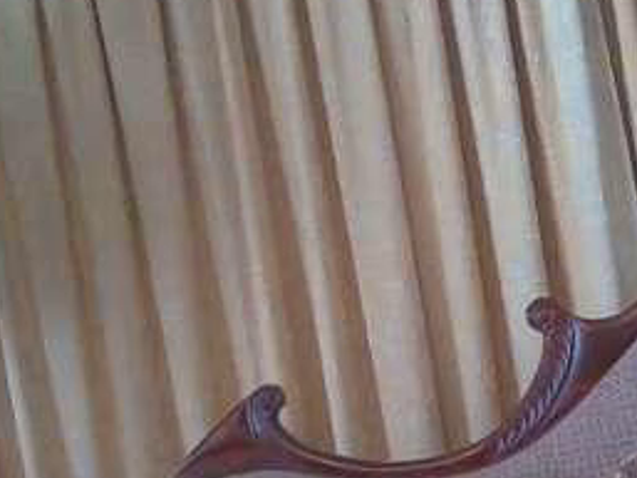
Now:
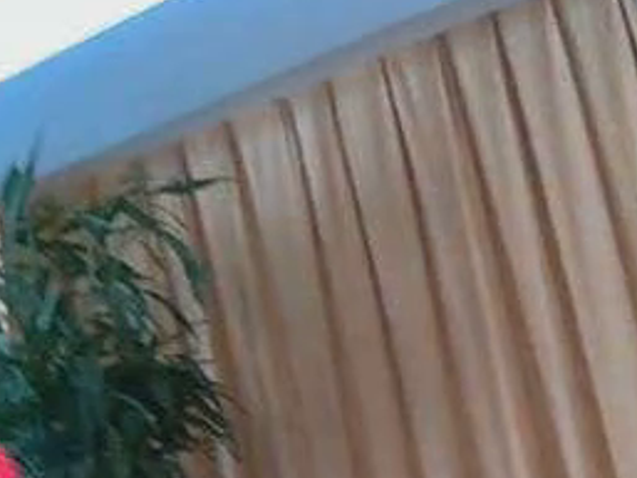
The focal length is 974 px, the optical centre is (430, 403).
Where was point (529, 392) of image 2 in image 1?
[275, 218]
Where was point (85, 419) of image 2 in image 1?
out of view
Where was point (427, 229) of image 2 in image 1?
[171, 23]
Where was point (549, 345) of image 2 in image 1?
[300, 167]
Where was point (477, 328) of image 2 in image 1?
[222, 142]
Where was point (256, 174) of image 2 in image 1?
out of view
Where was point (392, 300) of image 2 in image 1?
[128, 103]
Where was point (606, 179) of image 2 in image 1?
out of view
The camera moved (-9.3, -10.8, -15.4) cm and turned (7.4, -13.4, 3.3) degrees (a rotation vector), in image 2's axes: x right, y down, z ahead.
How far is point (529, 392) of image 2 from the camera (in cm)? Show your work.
Same point in image 1: (275, 218)
Lens distortion: small
Without the rotation = (275, 218) rotated by (-7.4, 13.4, -3.3) degrees = (498, 350)
Shift in y = 350 - 392 = -42 px
Pixels from centre = 350 - 403 = -53 px
Depth = (focal length × move down - pixels from centre × move ahead) / shift = (974 × (-10.8) - (-53) × (-15.4)) / (-42) = (-10519.2 - 816.2) / (-42) = -11335.4 / (-42) = 269.9 cm
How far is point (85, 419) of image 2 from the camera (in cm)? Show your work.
Same point in image 1: out of view, so can't triangulate
Estimated depth ≈ 229.0 cm
